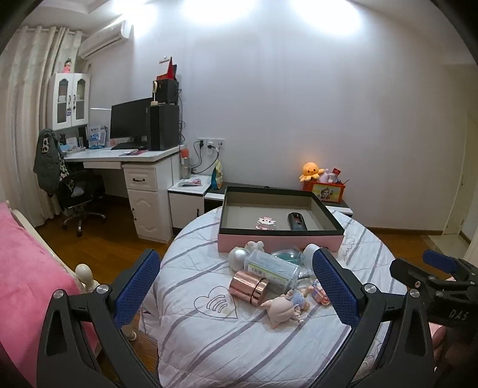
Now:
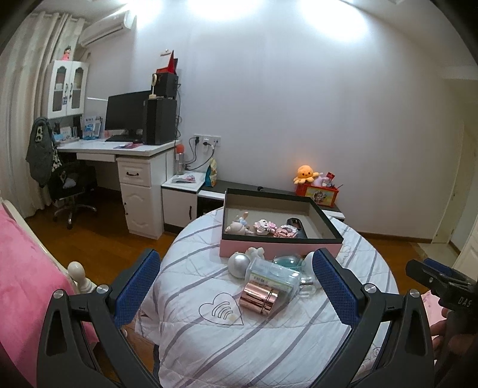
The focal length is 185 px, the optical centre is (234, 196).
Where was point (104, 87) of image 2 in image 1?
[106, 96]
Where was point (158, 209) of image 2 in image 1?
[165, 213]
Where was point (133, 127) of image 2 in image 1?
[138, 134]
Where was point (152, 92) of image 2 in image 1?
[154, 99]
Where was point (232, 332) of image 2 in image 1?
[225, 325]
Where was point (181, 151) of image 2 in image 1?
[186, 155]
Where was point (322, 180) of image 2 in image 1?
[328, 176]
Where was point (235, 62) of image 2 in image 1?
[233, 65]
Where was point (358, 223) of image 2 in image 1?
[367, 218]
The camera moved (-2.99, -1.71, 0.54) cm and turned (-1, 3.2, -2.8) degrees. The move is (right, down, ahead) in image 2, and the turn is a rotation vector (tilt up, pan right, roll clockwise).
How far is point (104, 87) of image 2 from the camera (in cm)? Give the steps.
In image 1: (106, 96)
Lens distortion: too large to triangulate
Depth by eye ≈ 141.4 cm
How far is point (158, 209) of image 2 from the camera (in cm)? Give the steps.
In image 1: (165, 213)
Lens distortion: too large to triangulate
Depth by eye ≈ 136.2 cm
